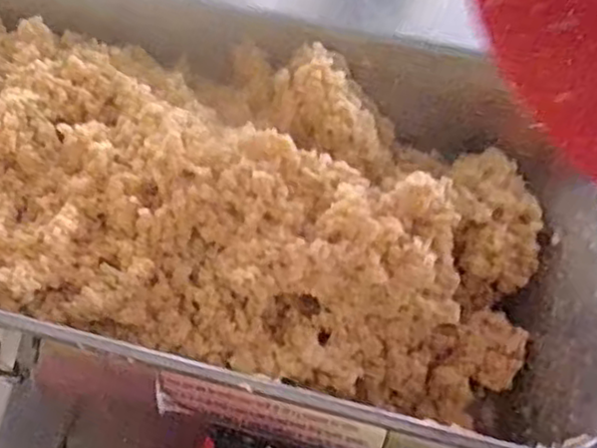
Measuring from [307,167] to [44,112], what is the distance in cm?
12.9

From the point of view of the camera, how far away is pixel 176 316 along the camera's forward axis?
0.975ft

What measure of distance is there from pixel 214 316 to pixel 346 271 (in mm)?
59

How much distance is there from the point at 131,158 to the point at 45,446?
27.9cm

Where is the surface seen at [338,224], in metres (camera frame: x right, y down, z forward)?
(0.014, 0.000, 0.300)

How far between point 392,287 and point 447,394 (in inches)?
2.31

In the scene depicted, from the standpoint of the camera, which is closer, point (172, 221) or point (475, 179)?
point (172, 221)

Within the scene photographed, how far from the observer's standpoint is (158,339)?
0.965 ft

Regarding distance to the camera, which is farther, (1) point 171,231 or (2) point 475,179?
(2) point 475,179

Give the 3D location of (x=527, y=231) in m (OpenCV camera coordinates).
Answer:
(0.102, 0.004, 0.353)

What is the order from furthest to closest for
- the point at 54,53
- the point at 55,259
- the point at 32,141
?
the point at 54,53 > the point at 32,141 > the point at 55,259

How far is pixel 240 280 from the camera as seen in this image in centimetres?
28.9

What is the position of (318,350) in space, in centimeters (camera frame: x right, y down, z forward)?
(0.6, 5.1, 28.6)

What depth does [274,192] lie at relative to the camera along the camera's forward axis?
12.06 inches

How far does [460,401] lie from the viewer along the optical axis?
328mm

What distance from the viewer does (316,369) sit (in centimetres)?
28.9

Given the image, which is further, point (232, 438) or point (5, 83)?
point (232, 438)

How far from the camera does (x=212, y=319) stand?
0.973 feet

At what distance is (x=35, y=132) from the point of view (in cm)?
31.1

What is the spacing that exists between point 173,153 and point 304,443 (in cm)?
16.5

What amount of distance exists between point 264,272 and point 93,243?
0.254ft

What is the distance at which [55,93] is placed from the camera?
0.324 metres

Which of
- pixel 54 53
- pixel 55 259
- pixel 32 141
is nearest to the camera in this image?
pixel 55 259
